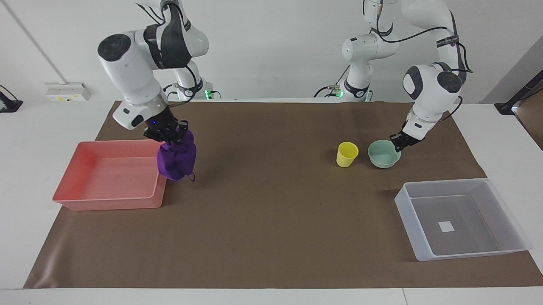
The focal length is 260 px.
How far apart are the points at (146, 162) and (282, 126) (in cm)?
57.8
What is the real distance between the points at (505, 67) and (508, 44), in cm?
22.4
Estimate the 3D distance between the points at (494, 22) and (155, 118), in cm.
205.2
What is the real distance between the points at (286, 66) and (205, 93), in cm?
72.9
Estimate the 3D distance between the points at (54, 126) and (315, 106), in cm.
115.7
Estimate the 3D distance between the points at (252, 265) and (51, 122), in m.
1.074
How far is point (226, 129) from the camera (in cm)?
114.1
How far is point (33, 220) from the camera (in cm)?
88.4
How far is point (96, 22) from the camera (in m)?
1.507
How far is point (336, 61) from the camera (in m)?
1.794
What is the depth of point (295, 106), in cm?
123.7
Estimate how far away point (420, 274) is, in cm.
80.9
